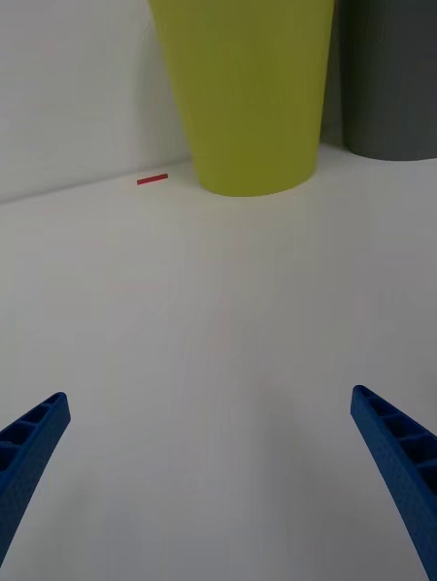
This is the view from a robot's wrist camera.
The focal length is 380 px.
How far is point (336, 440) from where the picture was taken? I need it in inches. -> It's about 8in away.
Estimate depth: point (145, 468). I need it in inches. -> I'd estimate 9in.
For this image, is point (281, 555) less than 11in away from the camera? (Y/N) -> Y.
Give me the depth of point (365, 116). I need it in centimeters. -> Maybe 48cm.
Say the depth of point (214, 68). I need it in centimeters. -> Roughly 38cm.
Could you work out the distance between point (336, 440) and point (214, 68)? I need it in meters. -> That's roughly 0.35m.
